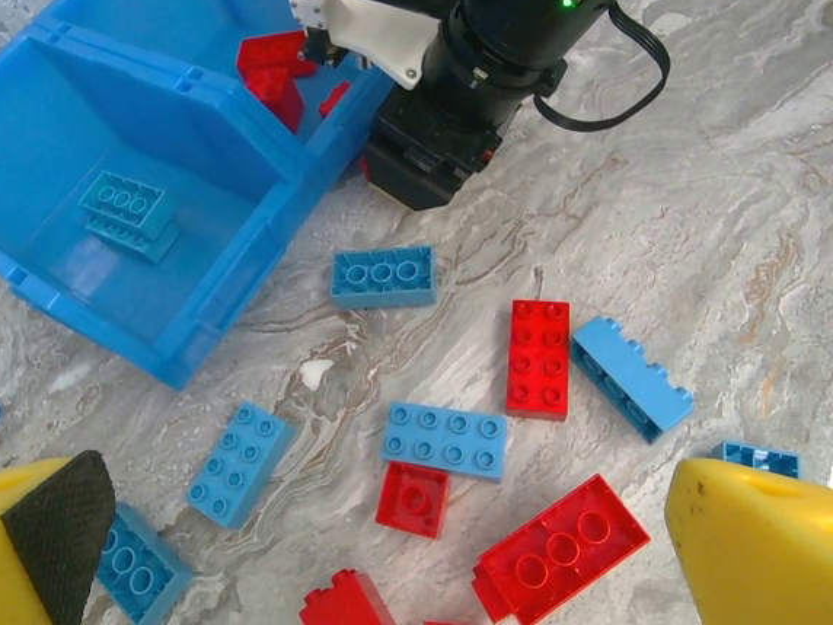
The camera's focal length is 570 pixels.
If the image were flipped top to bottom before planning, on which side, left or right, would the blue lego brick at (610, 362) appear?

Right.

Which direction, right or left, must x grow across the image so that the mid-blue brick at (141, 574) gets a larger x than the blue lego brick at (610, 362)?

Left.

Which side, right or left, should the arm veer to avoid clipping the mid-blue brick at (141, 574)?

Right.

